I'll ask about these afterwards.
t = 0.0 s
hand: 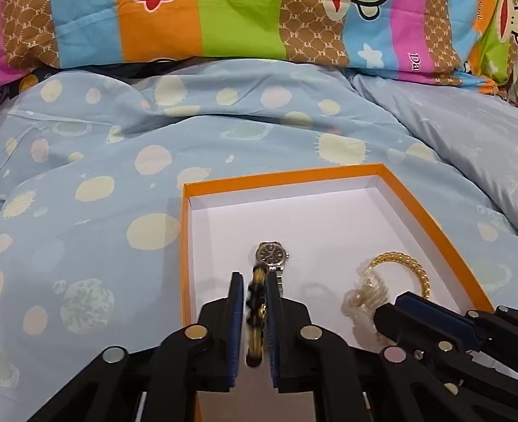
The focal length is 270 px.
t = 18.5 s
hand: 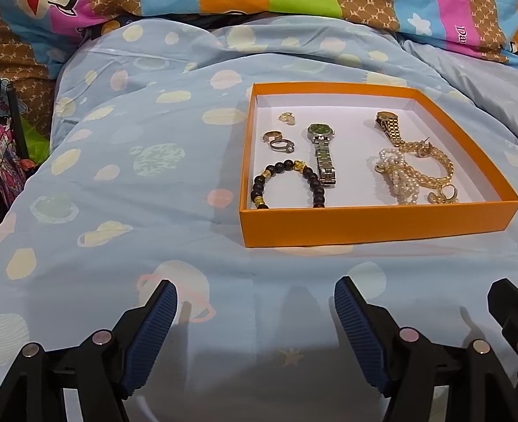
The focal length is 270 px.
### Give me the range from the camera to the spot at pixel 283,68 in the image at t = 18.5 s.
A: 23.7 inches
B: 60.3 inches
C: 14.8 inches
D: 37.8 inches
C

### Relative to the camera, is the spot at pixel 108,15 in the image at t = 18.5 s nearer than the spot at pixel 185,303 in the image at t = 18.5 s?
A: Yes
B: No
B

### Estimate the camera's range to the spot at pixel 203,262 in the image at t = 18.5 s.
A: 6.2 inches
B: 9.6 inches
A

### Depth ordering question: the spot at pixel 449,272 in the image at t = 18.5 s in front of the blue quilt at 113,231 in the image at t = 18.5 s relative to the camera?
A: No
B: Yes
B

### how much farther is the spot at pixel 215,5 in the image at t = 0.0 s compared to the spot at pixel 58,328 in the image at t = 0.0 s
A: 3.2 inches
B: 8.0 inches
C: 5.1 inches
B

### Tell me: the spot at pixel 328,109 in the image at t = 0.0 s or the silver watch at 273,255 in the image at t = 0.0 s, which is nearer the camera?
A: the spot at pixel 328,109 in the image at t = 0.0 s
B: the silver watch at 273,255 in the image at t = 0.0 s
B

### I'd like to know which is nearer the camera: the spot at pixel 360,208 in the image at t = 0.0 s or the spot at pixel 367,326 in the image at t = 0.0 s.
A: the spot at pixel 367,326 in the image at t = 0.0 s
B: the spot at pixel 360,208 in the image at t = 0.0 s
A

